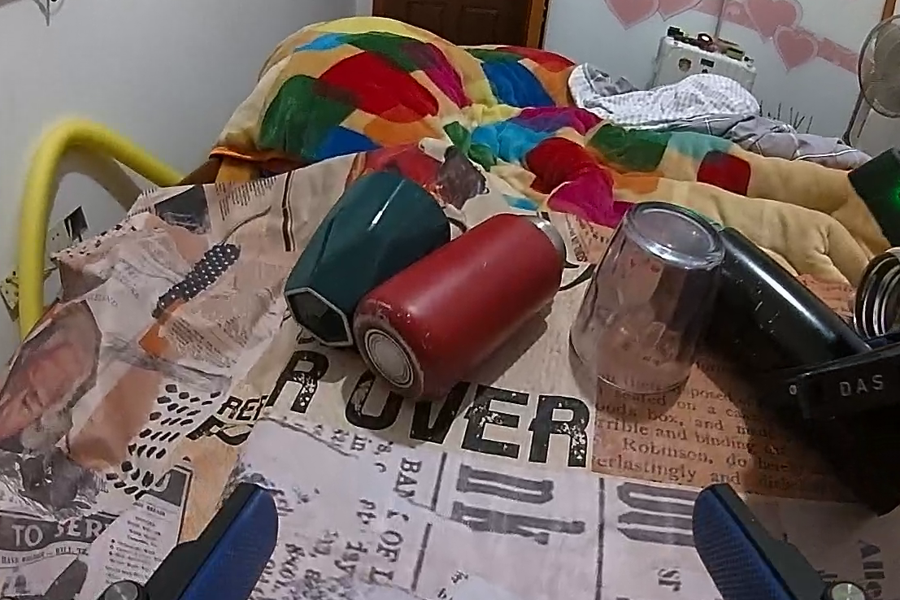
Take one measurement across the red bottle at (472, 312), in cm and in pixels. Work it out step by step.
True size ≈ 5.7 cm
Edge pixels: (429, 254), (499, 347)
Size in the image = √((499 - 429)² + (347 - 254)²) = 116 px
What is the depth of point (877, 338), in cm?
22.5
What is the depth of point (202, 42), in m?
1.186
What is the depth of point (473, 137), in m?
0.735
